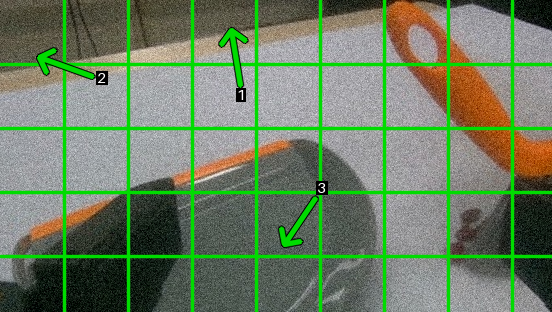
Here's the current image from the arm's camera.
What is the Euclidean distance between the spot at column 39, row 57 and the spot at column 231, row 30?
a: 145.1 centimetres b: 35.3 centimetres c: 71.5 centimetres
c
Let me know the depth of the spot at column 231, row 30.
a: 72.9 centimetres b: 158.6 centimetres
b
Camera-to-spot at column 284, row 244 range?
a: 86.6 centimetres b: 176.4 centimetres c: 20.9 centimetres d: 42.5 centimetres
c
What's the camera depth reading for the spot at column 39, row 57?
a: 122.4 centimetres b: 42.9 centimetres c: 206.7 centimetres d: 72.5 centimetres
a
